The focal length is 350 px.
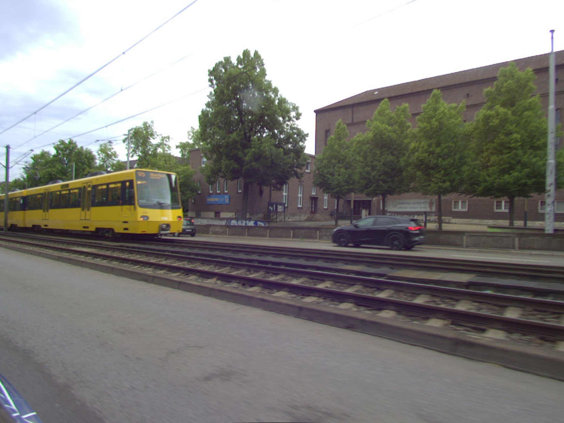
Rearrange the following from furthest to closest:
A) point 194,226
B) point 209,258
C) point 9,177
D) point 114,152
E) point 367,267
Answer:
point 114,152, point 9,177, point 194,226, point 209,258, point 367,267

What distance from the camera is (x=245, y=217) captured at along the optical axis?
108ft

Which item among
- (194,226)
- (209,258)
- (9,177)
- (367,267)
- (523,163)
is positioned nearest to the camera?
(367,267)

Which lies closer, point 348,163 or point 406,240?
point 406,240

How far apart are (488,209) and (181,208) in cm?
3757

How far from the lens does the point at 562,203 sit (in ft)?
121

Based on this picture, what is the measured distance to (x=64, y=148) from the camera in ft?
218

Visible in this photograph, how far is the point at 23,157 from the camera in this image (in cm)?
3363

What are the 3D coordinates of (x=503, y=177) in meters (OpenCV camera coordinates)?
(14.25, -2.15, 22.80)

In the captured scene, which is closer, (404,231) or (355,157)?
(404,231)

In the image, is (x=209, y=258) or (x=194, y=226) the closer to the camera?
(x=209, y=258)

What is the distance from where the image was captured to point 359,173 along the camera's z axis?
2959 cm

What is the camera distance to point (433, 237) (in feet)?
49.8

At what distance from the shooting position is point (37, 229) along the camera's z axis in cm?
2697

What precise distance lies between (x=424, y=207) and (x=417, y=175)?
10.4ft

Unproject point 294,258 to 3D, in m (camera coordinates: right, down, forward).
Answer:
(0.37, 1.39, 10.78)

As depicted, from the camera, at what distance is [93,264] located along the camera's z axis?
31.4 ft

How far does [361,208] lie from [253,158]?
89.9 ft

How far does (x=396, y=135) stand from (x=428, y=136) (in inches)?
98.0

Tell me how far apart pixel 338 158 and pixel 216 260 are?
925 inches

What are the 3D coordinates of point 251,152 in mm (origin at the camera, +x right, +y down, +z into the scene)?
(-2450, -4548, 27805)

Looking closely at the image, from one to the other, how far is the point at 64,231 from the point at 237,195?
724 inches

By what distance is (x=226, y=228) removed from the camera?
91.3 ft
